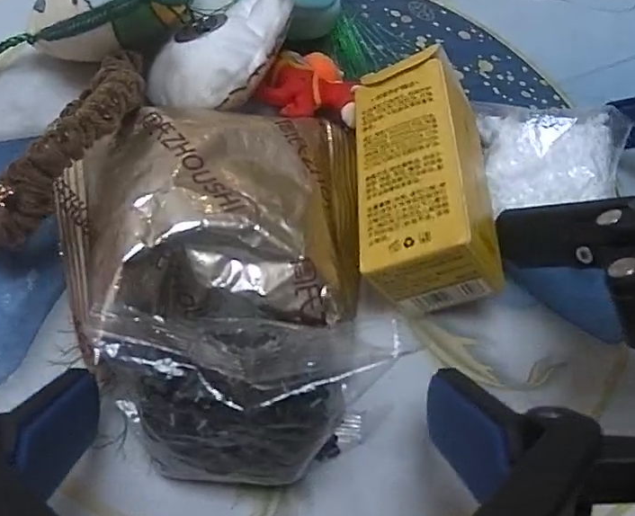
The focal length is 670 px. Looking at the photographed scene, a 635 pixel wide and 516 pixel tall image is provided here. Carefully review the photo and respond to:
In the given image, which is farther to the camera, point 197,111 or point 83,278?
point 197,111

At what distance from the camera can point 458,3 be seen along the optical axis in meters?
0.282

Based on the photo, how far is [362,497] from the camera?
163 mm

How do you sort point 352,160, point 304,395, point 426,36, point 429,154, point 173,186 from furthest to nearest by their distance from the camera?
point 426,36, point 352,160, point 429,154, point 173,186, point 304,395

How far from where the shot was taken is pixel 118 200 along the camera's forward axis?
159mm

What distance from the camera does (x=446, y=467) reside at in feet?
0.559

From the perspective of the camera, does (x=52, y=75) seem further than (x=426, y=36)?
No

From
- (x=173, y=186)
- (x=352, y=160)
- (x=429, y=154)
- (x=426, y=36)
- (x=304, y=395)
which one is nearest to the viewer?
(x=304, y=395)

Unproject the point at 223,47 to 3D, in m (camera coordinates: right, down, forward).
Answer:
(-0.027, -0.062, 0.189)

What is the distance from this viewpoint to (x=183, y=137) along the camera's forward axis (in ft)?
0.557

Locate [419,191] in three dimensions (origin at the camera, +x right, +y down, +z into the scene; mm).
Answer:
(27, -17, 175)

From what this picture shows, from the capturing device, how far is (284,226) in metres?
0.162

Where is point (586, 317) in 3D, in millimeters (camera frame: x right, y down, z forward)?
(86, 20, 201)

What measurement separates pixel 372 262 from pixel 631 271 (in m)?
0.065

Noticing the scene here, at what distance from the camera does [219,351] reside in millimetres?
140

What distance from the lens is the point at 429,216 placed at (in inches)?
6.67

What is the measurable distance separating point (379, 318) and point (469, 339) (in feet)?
0.091

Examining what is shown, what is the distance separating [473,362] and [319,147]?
0.076 meters

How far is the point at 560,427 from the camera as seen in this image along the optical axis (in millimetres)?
95

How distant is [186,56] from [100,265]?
0.072 meters

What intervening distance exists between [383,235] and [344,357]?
4.3 centimetres

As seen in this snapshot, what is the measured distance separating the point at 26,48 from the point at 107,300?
137 millimetres

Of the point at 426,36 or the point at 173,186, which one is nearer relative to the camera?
the point at 173,186
